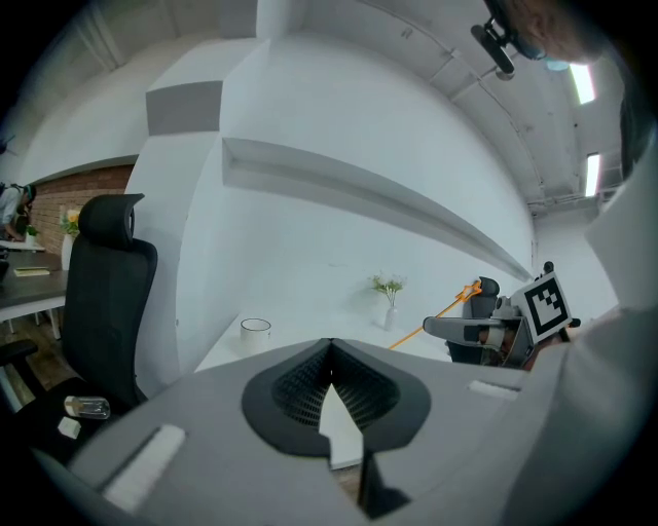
distance the cup @ (x=255, y=330) to the spot at (x=312, y=241) - 46.2 cm
the spot at (x=281, y=240)–the spot at (x=444, y=207) distance - 91.7 cm
depth reading for the cup @ (x=255, y=330) - 33.4 cm
point-to-point distance the spot at (x=373, y=389)–the spot at (x=328, y=179) - 82.0 cm
the spot at (x=444, y=207) observed depth - 75.5 cm
the spot at (x=373, y=389) distance from viewpoint - 6.2 cm
